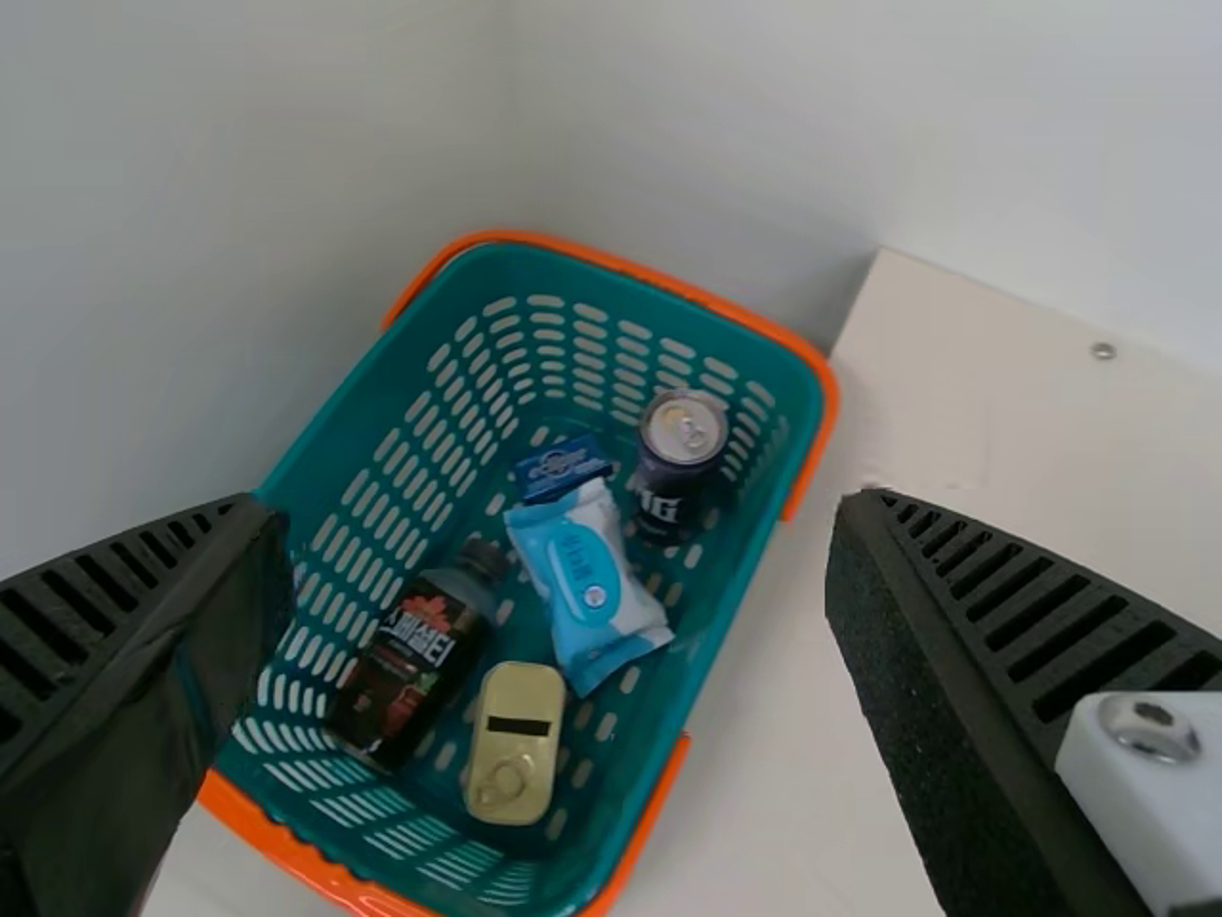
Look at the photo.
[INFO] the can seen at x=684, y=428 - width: 51 mm
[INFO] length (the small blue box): 73 mm
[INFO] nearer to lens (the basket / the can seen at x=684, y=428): the can
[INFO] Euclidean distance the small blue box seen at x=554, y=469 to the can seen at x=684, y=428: 159 mm
